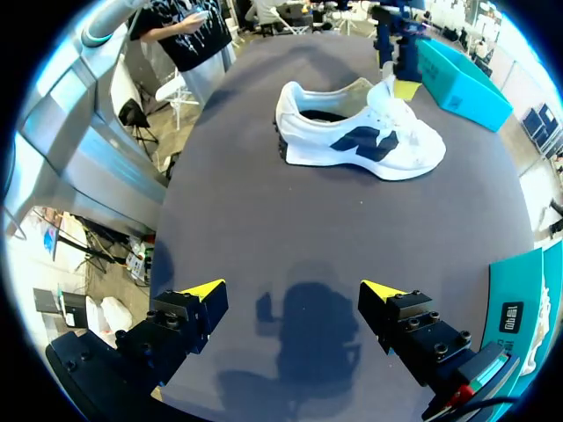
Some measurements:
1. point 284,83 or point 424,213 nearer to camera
point 424,213
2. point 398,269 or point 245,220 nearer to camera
point 398,269
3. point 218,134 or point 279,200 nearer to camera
point 279,200
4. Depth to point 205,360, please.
~0.204 metres
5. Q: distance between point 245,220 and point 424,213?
~0.283 metres
